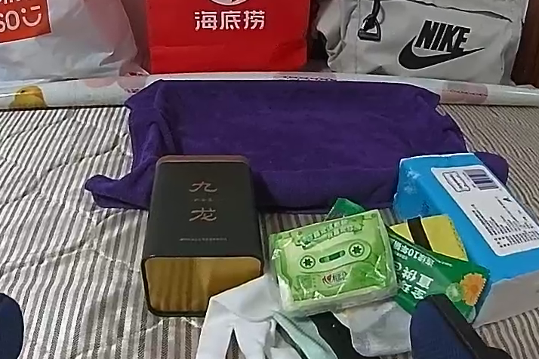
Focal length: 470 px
Suppose a sheet of paper hides the photo's left half. Would most of the paper roll @ [46, 96] be hidden?
yes

Turn the photo upside down with a half-turn. Is the paper roll @ [46, 96] then to the left or right of the white glove @ [247, 341]?
right

If depth keying removed only the more distant of the blue-wrapped tissue brick @ [480, 228] and the paper roll @ [46, 96], would the paper roll @ [46, 96] stay in the picture?
no

